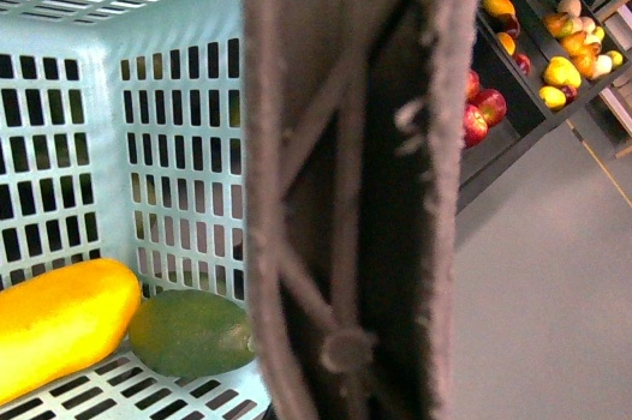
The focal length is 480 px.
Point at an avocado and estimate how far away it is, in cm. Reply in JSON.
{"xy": [192, 333], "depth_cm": 28.7}
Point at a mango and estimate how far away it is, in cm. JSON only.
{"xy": [40, 333], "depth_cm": 26.5}
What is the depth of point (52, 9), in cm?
25.6
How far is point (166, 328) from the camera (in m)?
0.292
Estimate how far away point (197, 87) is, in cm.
26.9
